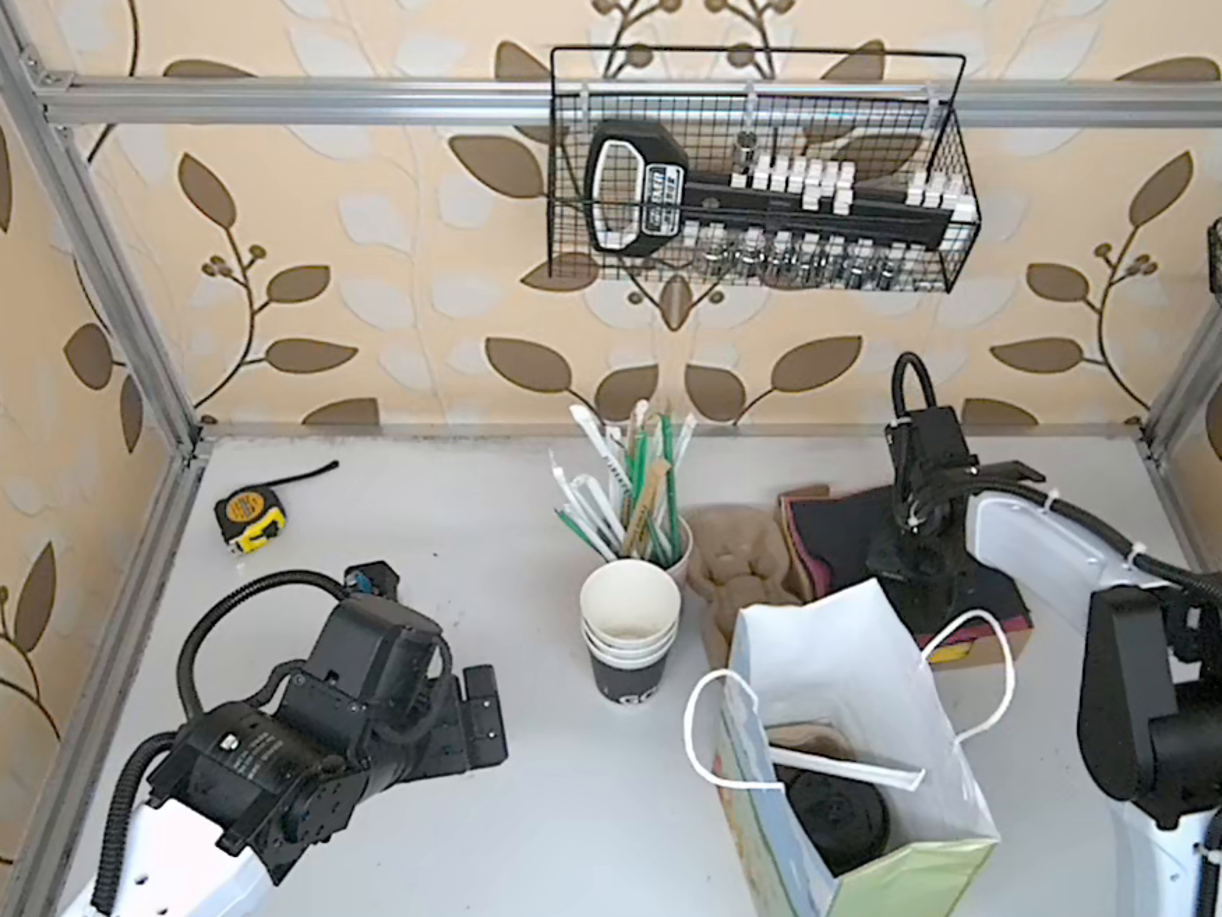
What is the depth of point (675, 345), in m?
1.168
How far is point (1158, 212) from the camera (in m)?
1.036
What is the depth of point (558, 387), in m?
1.221
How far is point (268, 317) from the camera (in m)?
1.138
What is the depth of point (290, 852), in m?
0.507
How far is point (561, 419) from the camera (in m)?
0.898
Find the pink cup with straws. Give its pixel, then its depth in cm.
(639, 514), 93.4 cm
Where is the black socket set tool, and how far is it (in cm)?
(642, 197), 85.8 cm
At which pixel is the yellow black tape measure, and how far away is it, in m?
(246, 518), 1.110 m
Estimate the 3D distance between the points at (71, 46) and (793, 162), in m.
0.651
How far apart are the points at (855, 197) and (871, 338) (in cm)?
35.8
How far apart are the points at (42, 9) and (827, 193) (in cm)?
69.5
